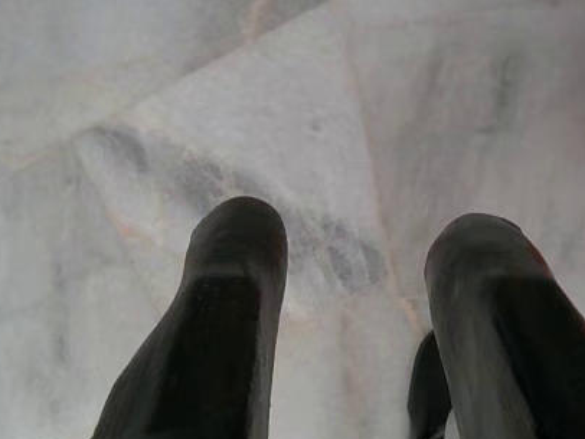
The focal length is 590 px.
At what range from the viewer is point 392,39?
682 mm

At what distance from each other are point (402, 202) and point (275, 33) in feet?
0.833

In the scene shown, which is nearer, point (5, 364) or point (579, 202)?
point (579, 202)

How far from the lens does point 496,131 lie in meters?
0.654

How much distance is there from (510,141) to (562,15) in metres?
0.164

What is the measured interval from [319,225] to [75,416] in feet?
1.178

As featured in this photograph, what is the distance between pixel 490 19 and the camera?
26.39 inches

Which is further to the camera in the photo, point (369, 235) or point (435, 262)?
point (369, 235)

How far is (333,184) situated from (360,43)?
6.79 inches

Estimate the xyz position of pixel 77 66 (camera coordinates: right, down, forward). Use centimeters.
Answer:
(-26.7, -19.0, 73.3)

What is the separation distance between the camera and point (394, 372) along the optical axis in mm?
639

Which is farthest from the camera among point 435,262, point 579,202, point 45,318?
point 45,318

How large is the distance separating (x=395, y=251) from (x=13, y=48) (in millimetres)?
541

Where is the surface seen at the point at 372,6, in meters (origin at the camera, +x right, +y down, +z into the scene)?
(0.095, -0.254, 0.690)

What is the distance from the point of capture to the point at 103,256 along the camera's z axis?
27.57 inches

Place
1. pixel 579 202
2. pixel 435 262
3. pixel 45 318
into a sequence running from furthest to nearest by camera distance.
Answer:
pixel 45 318 > pixel 579 202 > pixel 435 262

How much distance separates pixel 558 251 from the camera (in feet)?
2.066

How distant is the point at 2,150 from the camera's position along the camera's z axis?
734mm

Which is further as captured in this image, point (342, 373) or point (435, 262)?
point (342, 373)

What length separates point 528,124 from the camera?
0.650 m

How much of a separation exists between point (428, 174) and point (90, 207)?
402 millimetres

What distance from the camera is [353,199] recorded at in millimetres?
666

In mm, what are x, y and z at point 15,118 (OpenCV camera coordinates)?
(-345, -125, 737)
